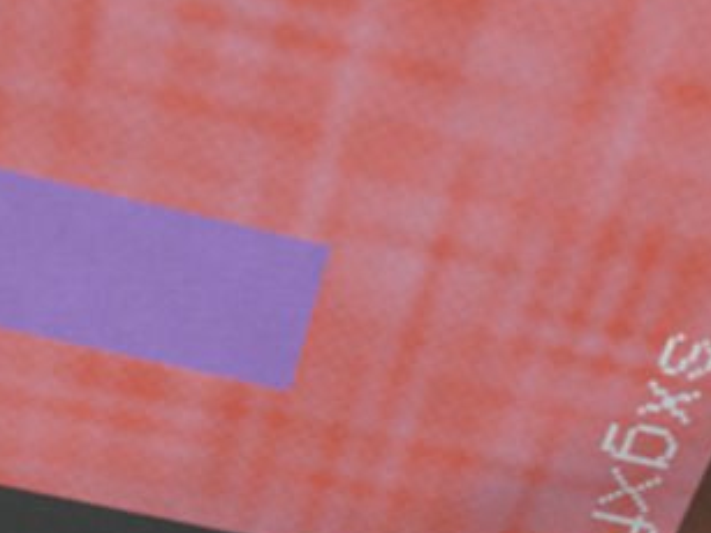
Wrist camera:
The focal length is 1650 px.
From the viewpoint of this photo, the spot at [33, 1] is ten centimetres away.
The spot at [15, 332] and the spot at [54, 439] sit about one centimetre from each other.
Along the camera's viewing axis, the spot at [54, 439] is twelve centimetres out.
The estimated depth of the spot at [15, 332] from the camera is eleven centimetres.
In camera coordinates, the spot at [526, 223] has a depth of eleven centimetres.
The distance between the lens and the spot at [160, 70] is ten centimetres.
